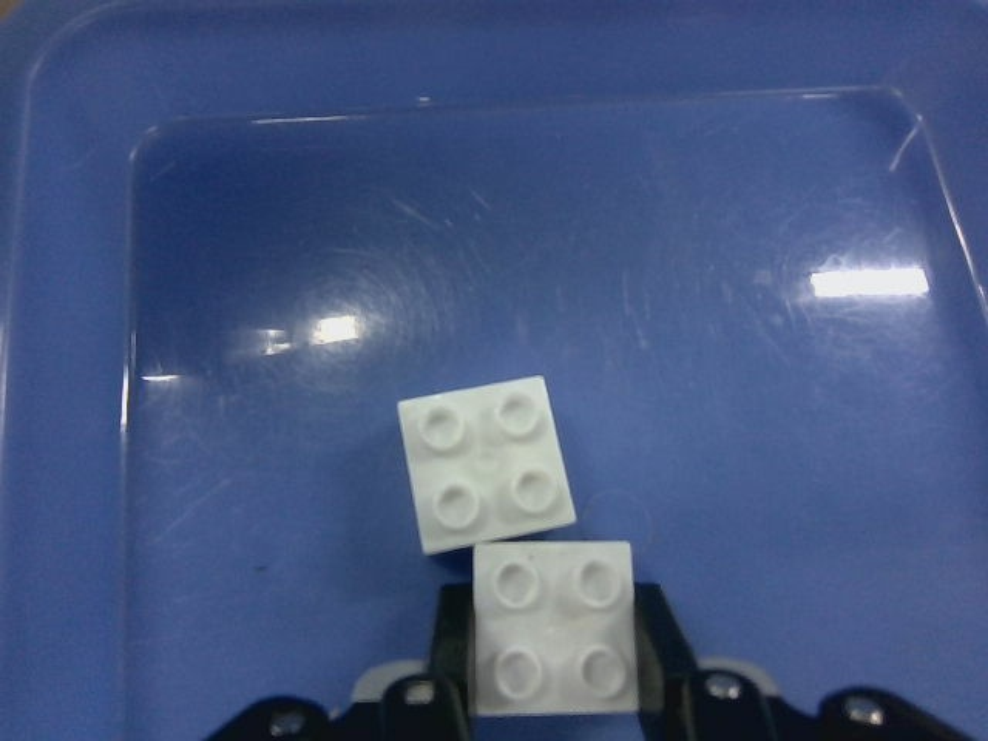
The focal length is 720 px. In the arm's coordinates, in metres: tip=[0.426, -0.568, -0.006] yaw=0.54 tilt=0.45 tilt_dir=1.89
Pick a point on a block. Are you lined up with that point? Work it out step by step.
Block: at (482, 446)
Where the gripper would land: (550, 629)
Gap right in the image ≈ -0.016 m
Gap up in the image ≈ 0.037 m
Image right, in the arm's axes = (cos(yaw), sin(yaw)) = (cos(0.54), sin(0.54)) = (0.858, 0.514)
Image up, in the arm's axes = (-sin(yaw), cos(yaw)) = (-0.514, 0.858)
Move = gap right × image right + gap up × image up = -0.016 × (0.858, 0.514) + 0.037 × (-0.514, 0.858) = (-0.033, 0.024) m
Target = tip + move = (0.426, -0.568) + (-0.033, 0.024) = (0.393, -0.544) m
Distance to move = √((-0.033)² + 0.024²) = 0.041 m
Lined up (within 0.02 m)? 0.041 ≥ 0.02, so no
